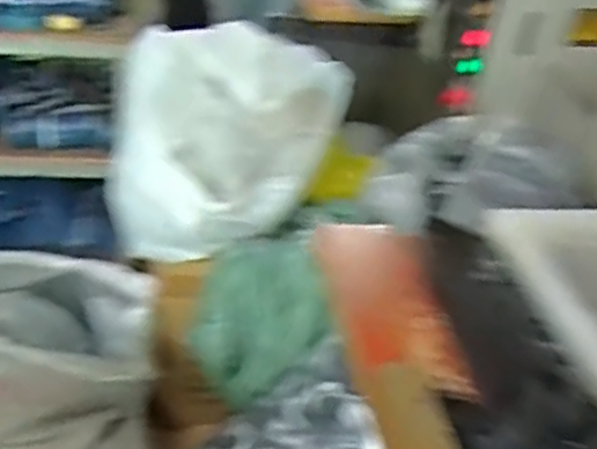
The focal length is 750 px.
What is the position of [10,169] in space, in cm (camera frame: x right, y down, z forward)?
(-62.9, -12.0, 162.7)

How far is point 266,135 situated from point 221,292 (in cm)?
37.2

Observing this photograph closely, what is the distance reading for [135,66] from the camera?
4.882 feet

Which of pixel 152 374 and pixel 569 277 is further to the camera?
pixel 152 374

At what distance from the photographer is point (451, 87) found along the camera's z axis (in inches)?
64.97

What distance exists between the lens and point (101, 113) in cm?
160.0

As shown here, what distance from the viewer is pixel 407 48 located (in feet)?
5.88

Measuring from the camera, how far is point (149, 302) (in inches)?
68.28

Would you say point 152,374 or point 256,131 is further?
point 152,374

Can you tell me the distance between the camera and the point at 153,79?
1492 millimetres

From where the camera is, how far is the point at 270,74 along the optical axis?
148.5 centimetres

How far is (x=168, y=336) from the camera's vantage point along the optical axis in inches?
69.17

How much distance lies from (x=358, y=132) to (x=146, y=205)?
21.72 inches

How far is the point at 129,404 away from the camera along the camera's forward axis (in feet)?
5.36

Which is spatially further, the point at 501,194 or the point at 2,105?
the point at 2,105

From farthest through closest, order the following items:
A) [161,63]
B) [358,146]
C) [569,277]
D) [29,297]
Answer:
[358,146] > [29,297] > [161,63] > [569,277]

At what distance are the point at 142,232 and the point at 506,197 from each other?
919 millimetres

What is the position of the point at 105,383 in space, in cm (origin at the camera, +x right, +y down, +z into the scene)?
(-40.7, 33.6, 158.5)

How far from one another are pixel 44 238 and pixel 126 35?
52.9 cm

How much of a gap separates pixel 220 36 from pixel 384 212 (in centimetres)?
48.0

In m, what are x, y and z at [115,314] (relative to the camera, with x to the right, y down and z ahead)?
(-0.425, 0.208, 1.735)

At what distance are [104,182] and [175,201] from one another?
0.17 meters

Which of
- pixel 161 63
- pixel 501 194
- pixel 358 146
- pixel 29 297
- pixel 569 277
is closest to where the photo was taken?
pixel 569 277
